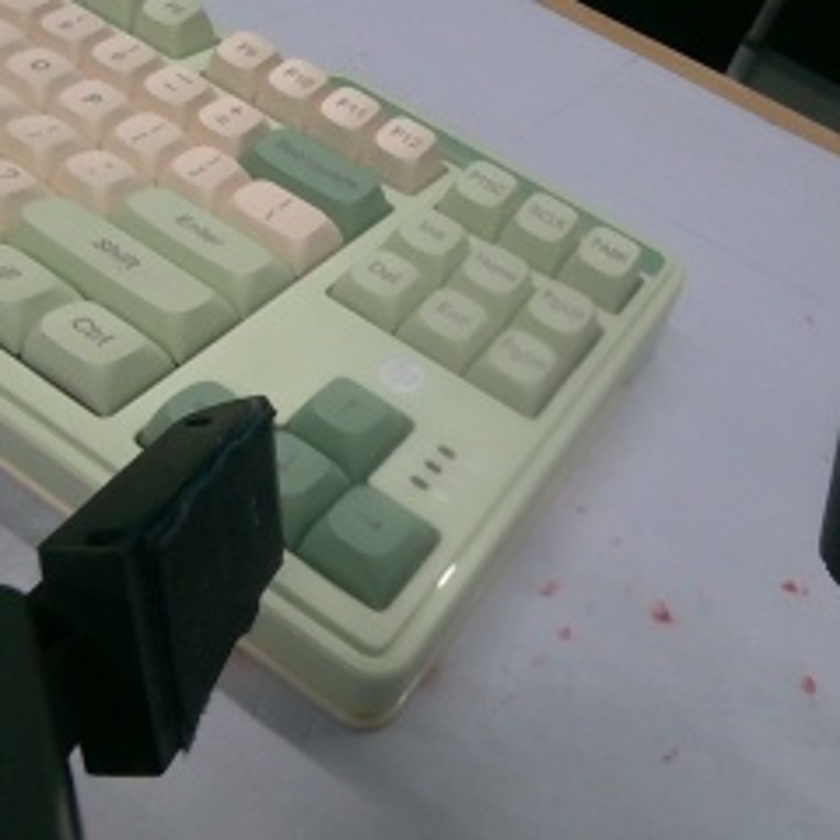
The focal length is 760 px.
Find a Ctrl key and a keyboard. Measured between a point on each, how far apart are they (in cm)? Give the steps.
Ctrl key: pixel (89, 351), depth ≈ 14.5 cm
Keyboard: pixel (113, 222), depth ≈ 17.4 cm
Offset in the image plane ≈ 3.4 cm
Depth offset = 17.4 − 14.5 = 2.9 cm
Distance = √(offset in the image plane² + depth offset²) = √(3.4² + 2.9²) = 4.5 cm
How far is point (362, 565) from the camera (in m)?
0.132
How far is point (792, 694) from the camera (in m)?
0.174
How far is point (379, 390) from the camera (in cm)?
16.5
